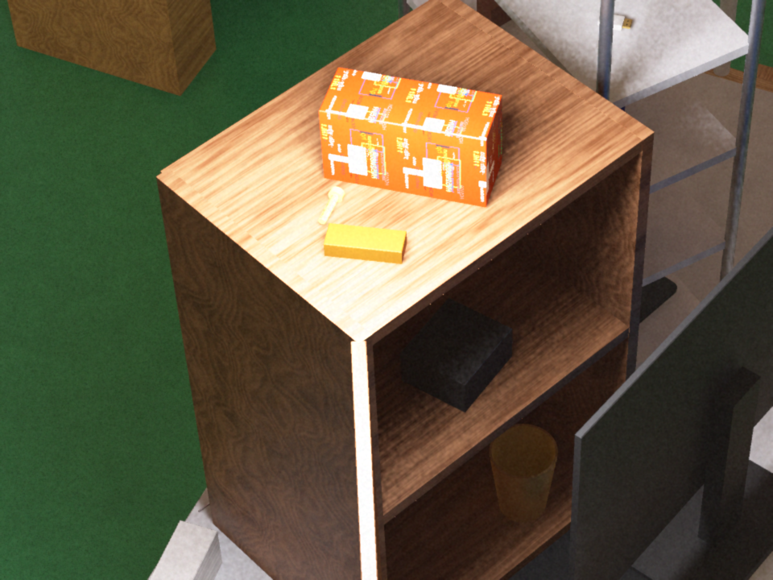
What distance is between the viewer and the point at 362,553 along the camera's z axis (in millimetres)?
1903

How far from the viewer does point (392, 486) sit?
7.594 feet

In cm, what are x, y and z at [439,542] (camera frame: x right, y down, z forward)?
(6.4, 30.4, 262.2)

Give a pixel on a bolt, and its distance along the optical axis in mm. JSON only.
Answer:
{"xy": [334, 198], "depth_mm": 2176}

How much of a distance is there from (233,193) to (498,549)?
64.9cm

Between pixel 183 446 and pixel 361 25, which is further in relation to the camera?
pixel 361 25

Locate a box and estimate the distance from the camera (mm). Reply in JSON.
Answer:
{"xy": [411, 136], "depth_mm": 2129}

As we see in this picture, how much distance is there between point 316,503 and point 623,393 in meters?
0.39

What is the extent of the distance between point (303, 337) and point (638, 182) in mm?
401

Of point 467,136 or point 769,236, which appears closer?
point 467,136

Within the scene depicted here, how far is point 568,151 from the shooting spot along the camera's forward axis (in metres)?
2.22

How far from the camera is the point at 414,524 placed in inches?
103.97

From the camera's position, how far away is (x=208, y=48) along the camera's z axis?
4.46m

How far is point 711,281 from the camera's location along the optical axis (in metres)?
2.91

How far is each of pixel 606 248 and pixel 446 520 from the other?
17.42 inches

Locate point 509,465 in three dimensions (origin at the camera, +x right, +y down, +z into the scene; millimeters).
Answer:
(149, 213, 2641)

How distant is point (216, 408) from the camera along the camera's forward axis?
2.45m

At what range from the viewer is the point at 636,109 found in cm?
264.0

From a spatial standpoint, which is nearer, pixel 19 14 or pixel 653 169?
pixel 653 169
